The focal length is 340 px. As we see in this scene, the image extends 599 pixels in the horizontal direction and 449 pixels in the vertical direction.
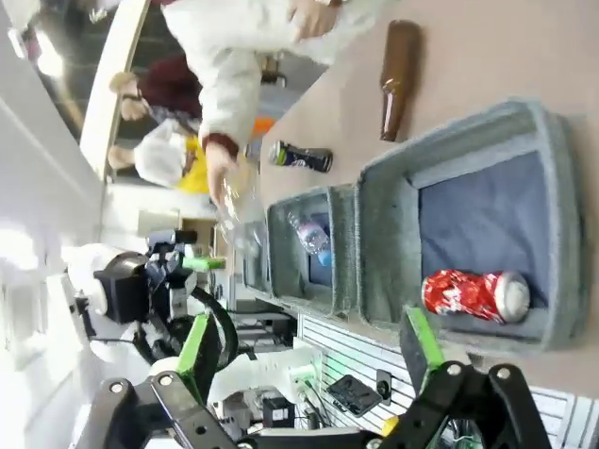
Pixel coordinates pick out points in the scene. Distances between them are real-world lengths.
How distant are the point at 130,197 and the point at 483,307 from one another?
19.744 ft

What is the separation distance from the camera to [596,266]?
0.225 metres

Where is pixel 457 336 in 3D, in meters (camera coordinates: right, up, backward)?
(0.160, -0.113, -0.309)

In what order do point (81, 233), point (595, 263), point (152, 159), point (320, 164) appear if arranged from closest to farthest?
point (595, 263) → point (320, 164) → point (152, 159) → point (81, 233)

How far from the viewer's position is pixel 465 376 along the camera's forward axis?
0.308ft

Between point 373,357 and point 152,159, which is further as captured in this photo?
point 152,159

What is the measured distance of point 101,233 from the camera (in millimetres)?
5161

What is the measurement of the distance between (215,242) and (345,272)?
212.2 centimetres

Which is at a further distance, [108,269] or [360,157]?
[360,157]

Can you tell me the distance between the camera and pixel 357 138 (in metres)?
0.641

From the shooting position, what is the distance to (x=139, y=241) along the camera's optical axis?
540.8cm

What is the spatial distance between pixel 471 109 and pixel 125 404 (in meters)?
0.450

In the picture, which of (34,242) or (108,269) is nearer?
(108,269)

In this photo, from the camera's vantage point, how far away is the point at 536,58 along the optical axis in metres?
0.282

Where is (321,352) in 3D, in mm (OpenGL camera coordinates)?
(68, -400, -1022)

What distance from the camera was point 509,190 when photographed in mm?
320

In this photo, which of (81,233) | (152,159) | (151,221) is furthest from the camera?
(151,221)

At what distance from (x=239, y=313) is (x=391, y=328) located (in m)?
2.047

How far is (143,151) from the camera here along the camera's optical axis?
2306 millimetres

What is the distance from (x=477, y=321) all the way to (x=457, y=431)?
0.958ft

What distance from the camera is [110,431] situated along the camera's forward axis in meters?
0.070

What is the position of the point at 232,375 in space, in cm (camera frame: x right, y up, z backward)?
(-20.0, -45.1, -94.1)

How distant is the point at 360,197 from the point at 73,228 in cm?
439.5
